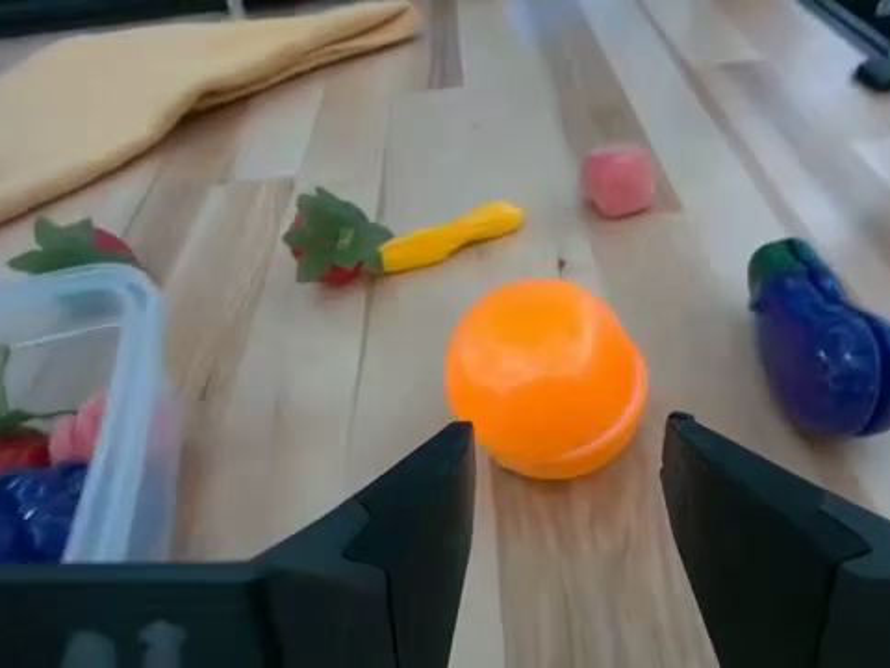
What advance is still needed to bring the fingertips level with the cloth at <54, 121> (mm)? 276
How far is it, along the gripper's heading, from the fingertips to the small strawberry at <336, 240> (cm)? 12.7
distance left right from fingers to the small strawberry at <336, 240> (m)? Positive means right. -0.075
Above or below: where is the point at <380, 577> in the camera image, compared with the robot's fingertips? below
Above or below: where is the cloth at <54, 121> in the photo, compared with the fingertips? above
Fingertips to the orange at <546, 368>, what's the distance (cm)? 3.6
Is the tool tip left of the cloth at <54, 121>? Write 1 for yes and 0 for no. 0
